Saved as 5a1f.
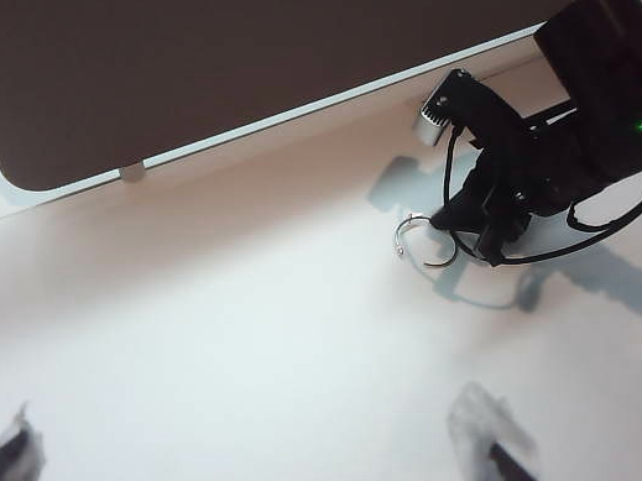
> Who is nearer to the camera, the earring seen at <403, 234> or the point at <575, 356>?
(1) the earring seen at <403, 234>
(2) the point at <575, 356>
2
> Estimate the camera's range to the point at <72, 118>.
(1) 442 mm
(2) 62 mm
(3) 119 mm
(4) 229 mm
1
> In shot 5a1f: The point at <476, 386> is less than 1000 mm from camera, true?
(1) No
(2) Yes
2
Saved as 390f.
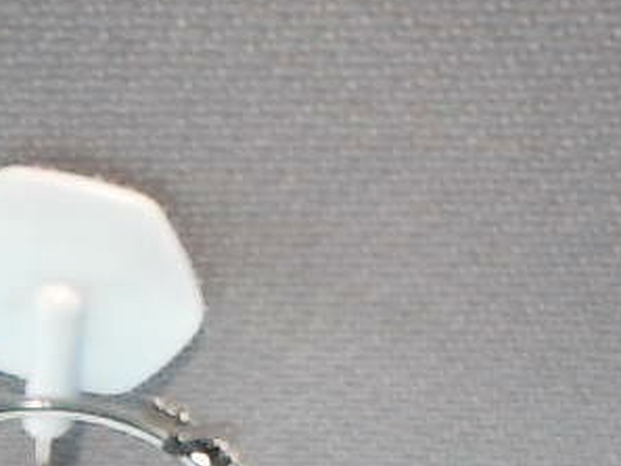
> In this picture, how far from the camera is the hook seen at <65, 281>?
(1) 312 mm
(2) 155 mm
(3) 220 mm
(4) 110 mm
4
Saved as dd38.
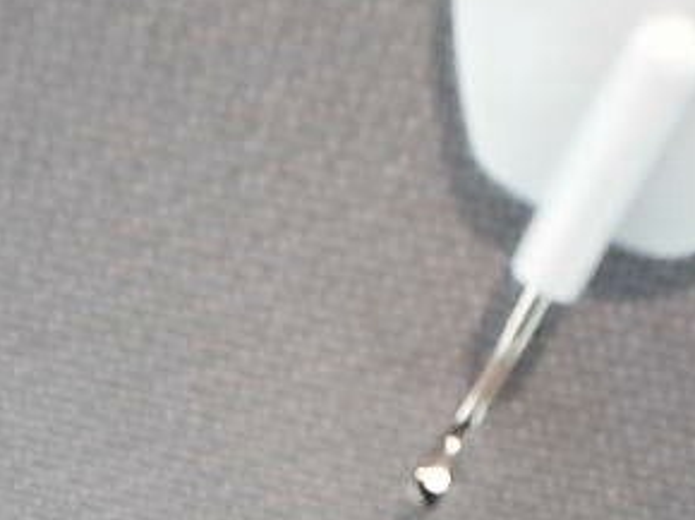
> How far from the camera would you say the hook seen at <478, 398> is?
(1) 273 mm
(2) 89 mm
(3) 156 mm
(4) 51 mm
2
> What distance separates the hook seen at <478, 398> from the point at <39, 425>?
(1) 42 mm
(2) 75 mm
1
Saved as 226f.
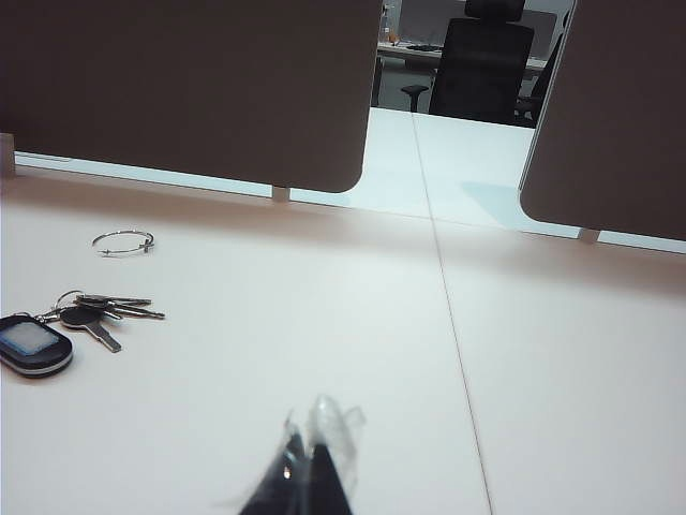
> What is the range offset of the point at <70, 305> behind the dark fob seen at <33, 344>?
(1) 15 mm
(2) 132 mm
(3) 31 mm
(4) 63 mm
4
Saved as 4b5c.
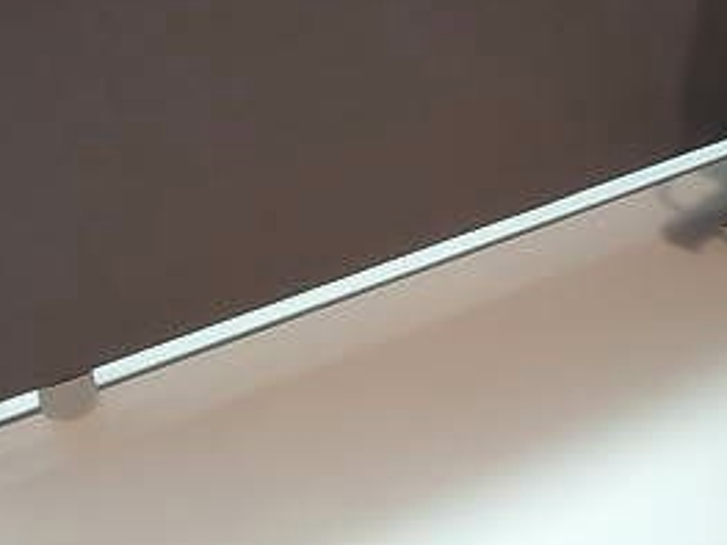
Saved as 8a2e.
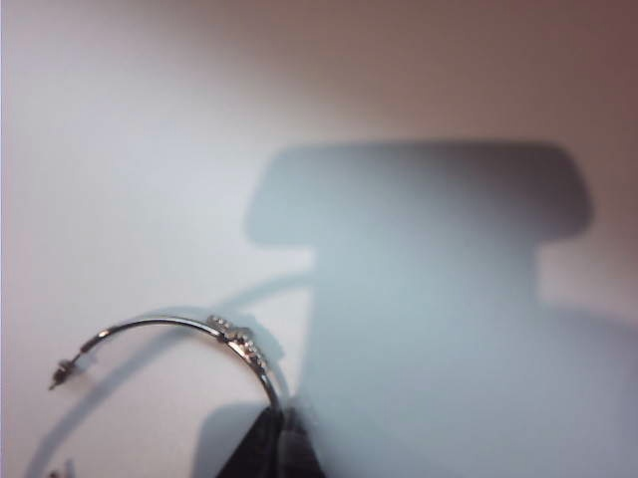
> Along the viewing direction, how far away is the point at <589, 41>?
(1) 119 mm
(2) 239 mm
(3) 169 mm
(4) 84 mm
1
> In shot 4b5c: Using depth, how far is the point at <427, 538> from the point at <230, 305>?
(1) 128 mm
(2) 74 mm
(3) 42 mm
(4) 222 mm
1
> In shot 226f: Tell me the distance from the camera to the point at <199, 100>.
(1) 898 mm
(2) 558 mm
2
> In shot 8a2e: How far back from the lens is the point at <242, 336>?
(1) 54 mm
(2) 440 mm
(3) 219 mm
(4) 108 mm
4
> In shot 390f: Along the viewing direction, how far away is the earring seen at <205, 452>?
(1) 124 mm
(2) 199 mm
1
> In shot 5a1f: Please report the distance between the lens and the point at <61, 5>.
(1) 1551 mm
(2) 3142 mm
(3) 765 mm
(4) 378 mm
4
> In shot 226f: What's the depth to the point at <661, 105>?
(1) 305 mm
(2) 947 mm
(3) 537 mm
3
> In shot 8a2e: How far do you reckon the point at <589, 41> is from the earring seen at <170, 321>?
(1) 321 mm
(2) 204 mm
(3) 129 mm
3
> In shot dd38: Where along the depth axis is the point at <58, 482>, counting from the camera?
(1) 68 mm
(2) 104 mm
2
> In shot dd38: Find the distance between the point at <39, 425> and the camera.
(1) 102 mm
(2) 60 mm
1
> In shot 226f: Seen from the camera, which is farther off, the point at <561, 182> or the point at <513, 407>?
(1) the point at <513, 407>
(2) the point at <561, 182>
2
